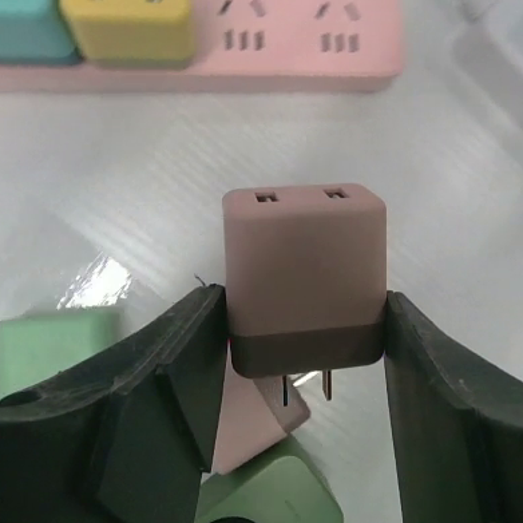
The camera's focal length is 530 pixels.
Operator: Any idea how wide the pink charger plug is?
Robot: 1.5 in
